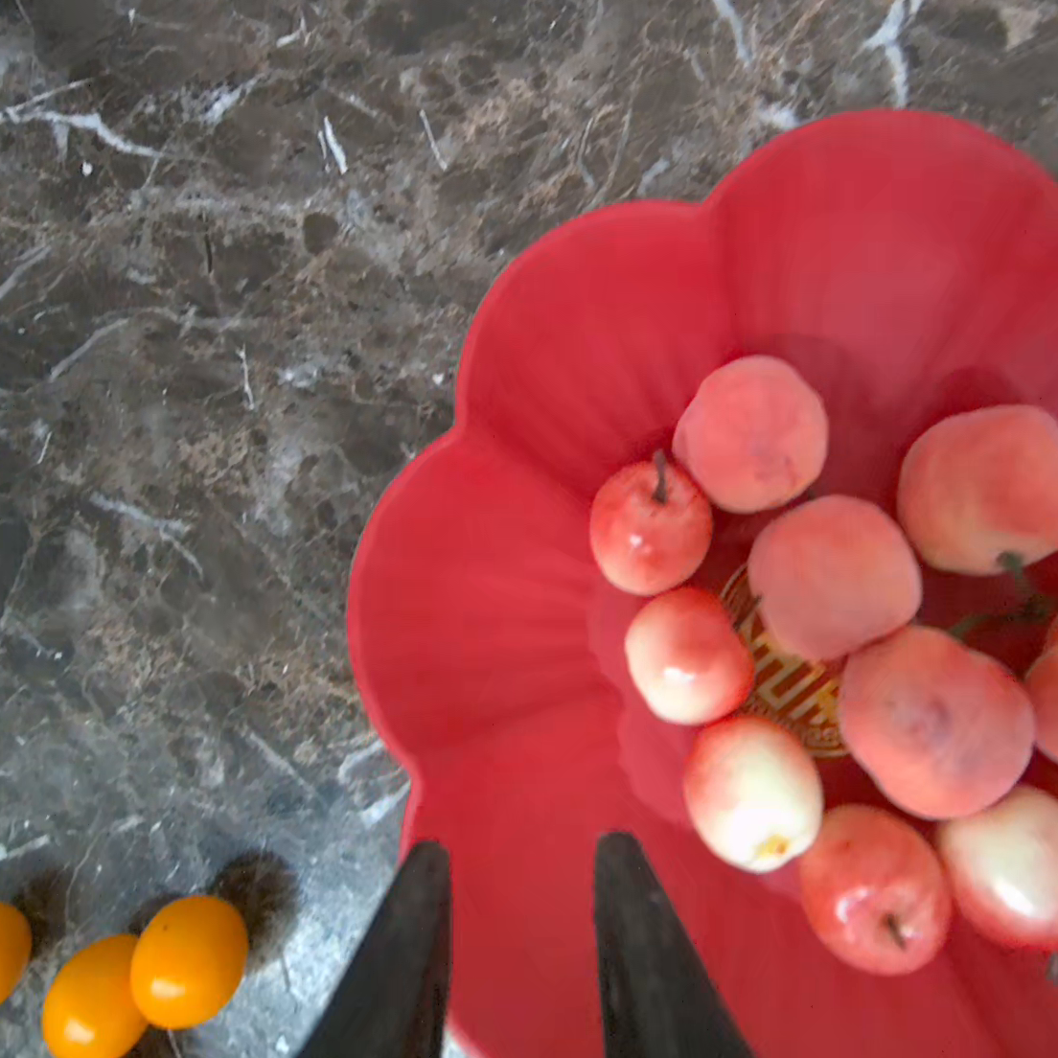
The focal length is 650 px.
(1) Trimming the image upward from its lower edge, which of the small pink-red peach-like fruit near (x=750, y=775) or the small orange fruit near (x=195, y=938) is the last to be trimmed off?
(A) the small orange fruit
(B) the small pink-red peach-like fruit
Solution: B
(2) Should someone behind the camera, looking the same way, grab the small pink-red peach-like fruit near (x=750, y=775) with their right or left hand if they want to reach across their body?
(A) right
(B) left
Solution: B
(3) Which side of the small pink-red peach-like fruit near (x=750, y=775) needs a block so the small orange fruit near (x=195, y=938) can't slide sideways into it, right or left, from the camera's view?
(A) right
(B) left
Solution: B
